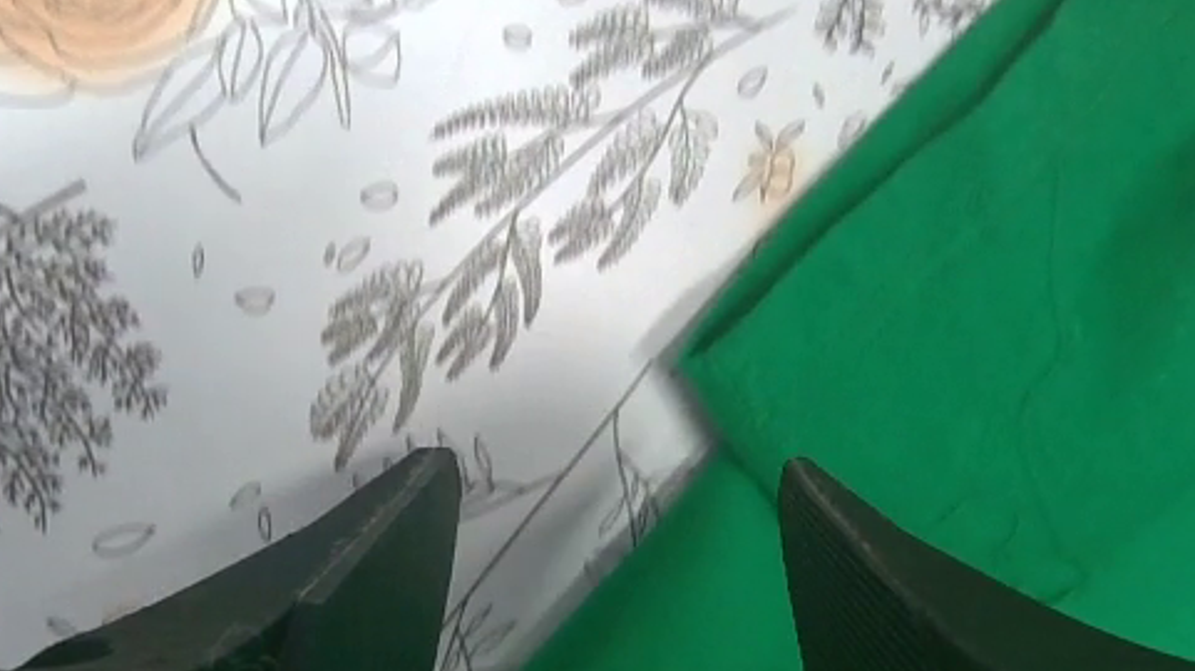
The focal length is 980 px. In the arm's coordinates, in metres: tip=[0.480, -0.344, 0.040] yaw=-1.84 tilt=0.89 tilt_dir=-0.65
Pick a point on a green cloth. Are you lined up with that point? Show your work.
Green cloth: at (1144, 396)
Going straight down, the gripper lands at: (558, 452)
Error right in the image ~ 0.128 m
Error up in the image ~ 0.006 m
Image right, in the arm's axes = (cos(yaw), sin(yaw)) = (cos(-1.84), sin(-1.84)) = (-0.266, -0.964)
Image up, in the arm's axes = (-sin(yaw), cos(yaw)) = (0.964, -0.266)
Move = error right * image right + error up * image up = 0.128 * (-0.266, -0.964) + 0.006 * (0.964, -0.266) = (-0.028, -0.125) m
Goal = tip + move = (0.480, -0.344) + (-0.028, -0.125) = (0.452, -0.469) m
Distance to move = sqrt((-0.028)**2 + (-0.125)**2) = 0.128 m
Lined up (within 0.02 m)? 0.128 >= 0.02, so no
